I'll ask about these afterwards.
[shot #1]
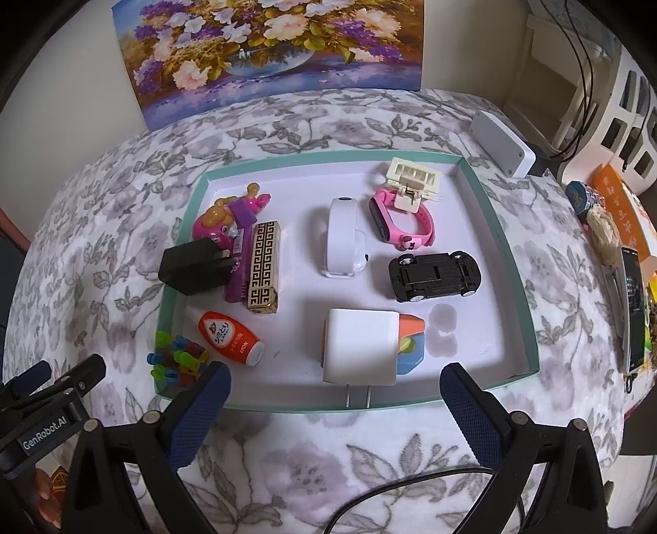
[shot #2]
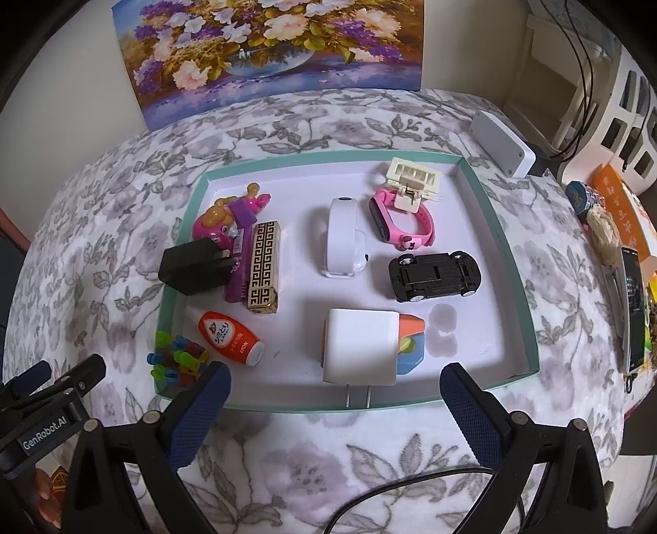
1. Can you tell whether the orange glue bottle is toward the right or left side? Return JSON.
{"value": "left"}
